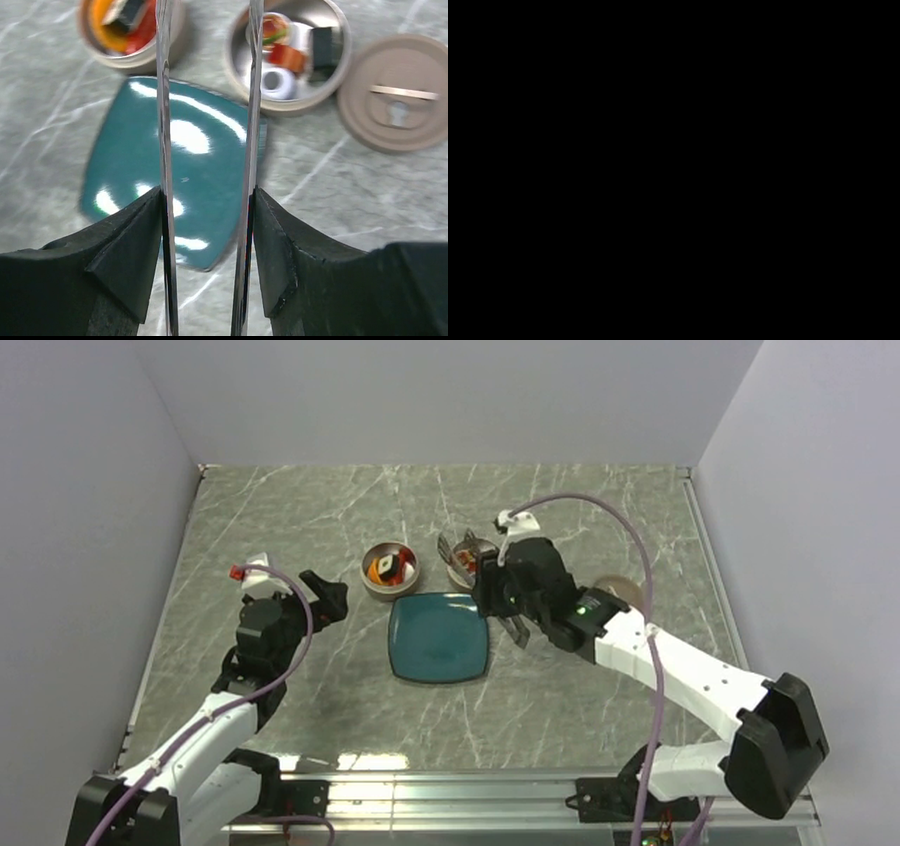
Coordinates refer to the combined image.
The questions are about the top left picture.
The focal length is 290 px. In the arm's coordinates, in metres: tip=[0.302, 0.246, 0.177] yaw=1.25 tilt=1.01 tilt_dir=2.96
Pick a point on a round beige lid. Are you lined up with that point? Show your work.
Round beige lid: pixel (396, 93)
Going straight down, the gripper lands at: (243, 192)
Gap right in the image ≈ 0.136 m
Gap up in the image ≈ 0.087 m
Image right, in the arm's axes = (cos(yaw), sin(yaw)) = (cos(1.25), sin(1.25)) = (0.315, 0.949)
Image up, in the arm's axes = (-sin(yaw), cos(yaw)) = (-0.949, 0.315)
Move = gap right × image right + gap up × image up = 0.136 × (0.315, 0.949) + 0.087 × (-0.949, 0.315) = (-0.040, 0.156) m
New position = tip + move = (0.302, 0.246) + (-0.040, 0.156) = (0.262, 0.402) m
Distance to move = √((-0.040)² + 0.156²) = 0.161 m
Lined up (within 0.02 m)? 0.161 ≥ 0.02, so no
